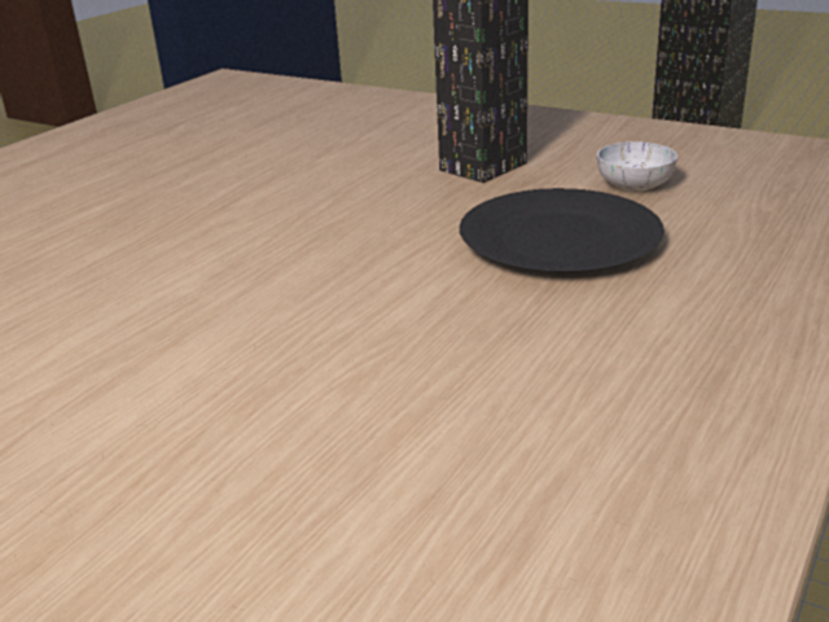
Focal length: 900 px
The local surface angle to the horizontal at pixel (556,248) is 0°.
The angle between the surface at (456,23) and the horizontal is 90°.
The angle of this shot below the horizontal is 29°.
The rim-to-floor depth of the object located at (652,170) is 3.3 centimetres.
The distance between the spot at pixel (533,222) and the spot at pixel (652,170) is 14.9 centimetres.
